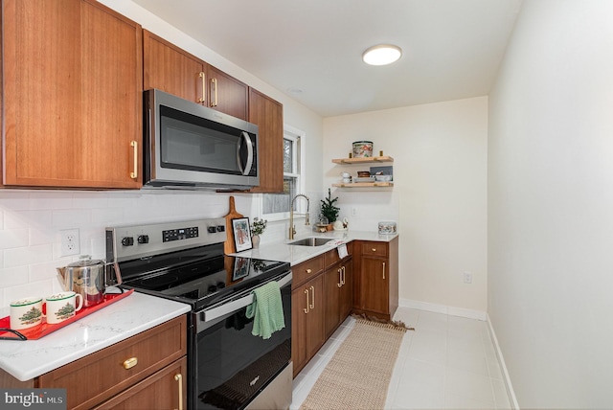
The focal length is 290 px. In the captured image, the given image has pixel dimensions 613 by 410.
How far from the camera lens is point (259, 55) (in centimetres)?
229

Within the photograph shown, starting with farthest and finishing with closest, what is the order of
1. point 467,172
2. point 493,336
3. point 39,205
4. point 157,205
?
1. point 467,172
2. point 493,336
3. point 157,205
4. point 39,205

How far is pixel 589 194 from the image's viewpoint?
0.90 m

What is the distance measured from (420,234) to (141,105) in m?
3.11

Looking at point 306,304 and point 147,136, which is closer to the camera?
point 147,136

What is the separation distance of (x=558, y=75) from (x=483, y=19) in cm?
92

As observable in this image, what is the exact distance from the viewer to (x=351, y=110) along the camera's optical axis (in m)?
3.70

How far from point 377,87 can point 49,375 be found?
3.03m

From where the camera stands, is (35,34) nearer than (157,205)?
Yes

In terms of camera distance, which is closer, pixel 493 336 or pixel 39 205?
pixel 39 205

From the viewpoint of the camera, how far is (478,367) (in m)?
2.32

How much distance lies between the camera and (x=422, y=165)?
3.47m

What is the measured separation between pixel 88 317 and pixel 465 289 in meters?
3.44

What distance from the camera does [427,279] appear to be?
11.4ft

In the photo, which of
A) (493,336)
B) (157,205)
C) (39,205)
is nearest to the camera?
(39,205)

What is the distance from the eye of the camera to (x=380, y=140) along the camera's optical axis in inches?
145

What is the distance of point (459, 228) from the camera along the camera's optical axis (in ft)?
10.8

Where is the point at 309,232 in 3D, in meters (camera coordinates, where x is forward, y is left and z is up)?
(3.57, -0.04, -0.33)

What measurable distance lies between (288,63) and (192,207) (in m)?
1.40

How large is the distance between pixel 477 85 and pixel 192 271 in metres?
3.04

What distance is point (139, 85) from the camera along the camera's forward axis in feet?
4.53

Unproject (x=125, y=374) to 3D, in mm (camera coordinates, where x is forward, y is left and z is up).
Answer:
(1002, 617, -578)

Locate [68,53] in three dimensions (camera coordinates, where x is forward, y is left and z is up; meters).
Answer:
(1.12, 0.91, 0.58)
